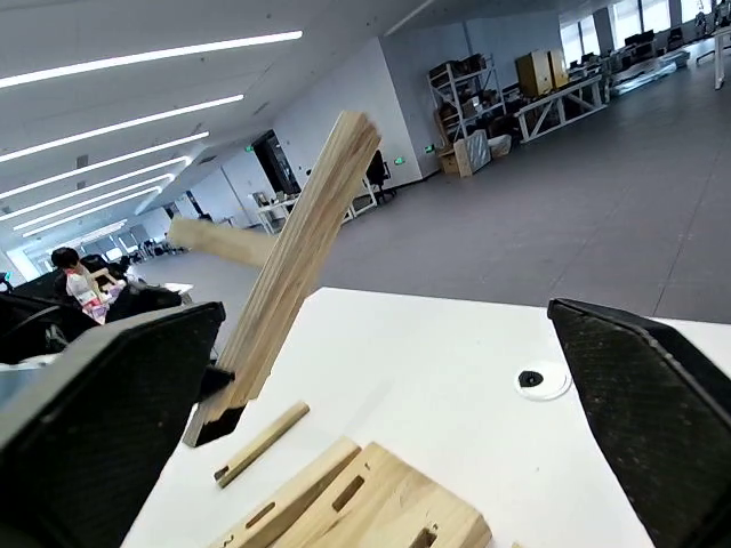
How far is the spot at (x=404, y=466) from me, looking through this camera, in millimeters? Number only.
299
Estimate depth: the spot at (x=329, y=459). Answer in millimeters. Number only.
342
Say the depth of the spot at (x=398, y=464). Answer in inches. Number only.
12.0
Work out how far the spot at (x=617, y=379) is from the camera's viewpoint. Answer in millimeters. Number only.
70
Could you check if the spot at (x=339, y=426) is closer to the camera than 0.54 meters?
yes
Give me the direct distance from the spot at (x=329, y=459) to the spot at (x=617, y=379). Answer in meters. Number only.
0.325
